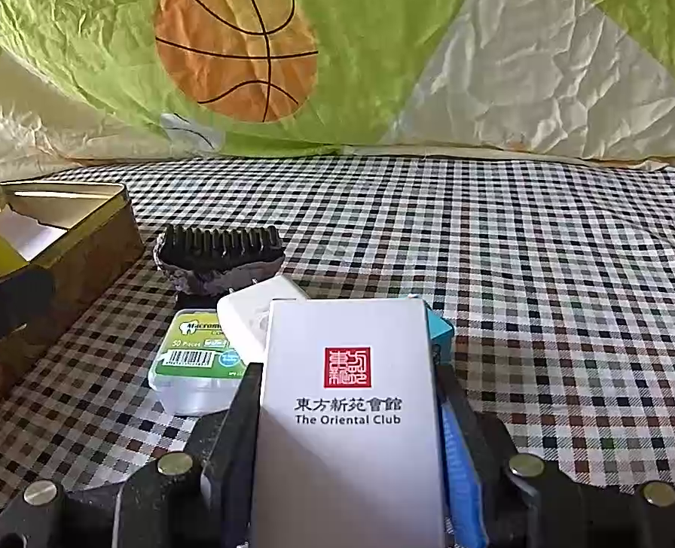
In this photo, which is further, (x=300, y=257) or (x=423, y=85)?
(x=423, y=85)

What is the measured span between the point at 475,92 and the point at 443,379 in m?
0.343

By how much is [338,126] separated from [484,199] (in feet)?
0.493

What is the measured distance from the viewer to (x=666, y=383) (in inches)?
7.31

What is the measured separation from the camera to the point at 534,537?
0.058m

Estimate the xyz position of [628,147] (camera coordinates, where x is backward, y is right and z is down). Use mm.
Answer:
(-377, 286, -122)

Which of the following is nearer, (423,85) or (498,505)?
(498,505)

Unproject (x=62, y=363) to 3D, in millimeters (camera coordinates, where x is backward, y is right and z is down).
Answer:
(-227, -157, 52)

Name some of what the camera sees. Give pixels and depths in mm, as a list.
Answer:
- upright white box [349, 454]: 91 mm

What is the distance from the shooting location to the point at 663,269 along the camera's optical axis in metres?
0.262

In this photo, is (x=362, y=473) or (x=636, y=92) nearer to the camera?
(x=362, y=473)

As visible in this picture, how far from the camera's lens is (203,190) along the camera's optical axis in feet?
1.336

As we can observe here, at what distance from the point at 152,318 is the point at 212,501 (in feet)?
0.689

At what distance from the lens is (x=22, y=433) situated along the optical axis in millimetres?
183

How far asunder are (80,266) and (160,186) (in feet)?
0.593

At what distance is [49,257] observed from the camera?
0.769 ft

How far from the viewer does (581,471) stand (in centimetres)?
15.7

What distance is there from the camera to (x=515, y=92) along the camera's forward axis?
0.369m
